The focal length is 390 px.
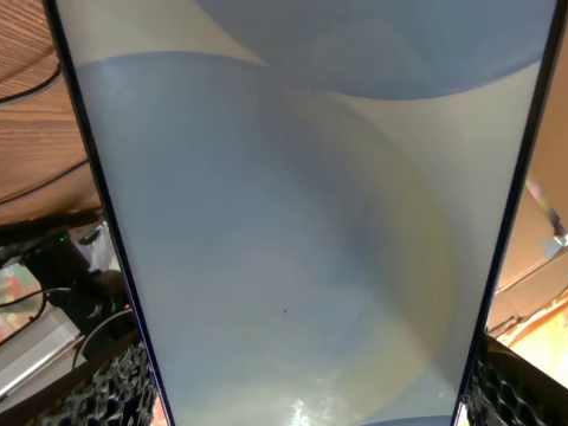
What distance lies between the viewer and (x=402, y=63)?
0.06 metres

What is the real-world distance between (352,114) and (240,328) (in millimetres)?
52

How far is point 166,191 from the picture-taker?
7.3cm

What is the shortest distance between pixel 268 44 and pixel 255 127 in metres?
0.01

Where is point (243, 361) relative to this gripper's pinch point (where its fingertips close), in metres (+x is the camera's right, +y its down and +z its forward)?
(-0.017, 0.001, -0.005)

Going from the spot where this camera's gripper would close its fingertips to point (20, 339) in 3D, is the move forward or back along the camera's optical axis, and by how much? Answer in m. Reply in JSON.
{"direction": "forward", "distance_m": 0.446}

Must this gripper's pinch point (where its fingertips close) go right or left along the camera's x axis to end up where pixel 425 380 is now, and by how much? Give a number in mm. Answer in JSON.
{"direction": "right", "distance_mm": 26}

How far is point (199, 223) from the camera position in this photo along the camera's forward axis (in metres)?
0.08

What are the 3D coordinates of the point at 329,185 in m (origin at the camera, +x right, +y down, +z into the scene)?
(0.008, -0.005, 0.070)

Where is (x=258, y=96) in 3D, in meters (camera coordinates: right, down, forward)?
(-0.004, -0.019, 0.064)

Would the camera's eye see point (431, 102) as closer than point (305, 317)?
Yes

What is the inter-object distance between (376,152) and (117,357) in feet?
0.21

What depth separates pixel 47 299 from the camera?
53.5 cm

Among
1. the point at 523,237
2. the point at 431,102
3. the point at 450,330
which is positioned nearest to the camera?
the point at 431,102

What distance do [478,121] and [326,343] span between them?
56 mm

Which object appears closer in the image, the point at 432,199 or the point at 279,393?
the point at 432,199

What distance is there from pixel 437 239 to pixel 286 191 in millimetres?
31

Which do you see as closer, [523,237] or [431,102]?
[431,102]

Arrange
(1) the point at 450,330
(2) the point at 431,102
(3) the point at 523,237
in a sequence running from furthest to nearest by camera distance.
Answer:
(3) the point at 523,237 → (1) the point at 450,330 → (2) the point at 431,102

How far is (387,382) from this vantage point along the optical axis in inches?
3.54

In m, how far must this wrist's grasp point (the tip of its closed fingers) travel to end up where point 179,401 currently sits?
0.04

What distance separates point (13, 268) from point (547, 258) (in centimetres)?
114.6

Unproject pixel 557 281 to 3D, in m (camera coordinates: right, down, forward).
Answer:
(0.740, 0.184, 0.970)

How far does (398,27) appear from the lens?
2.27 inches

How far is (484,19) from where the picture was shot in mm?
56

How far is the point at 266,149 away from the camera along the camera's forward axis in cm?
6.8

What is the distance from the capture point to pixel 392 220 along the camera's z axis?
0.07 metres
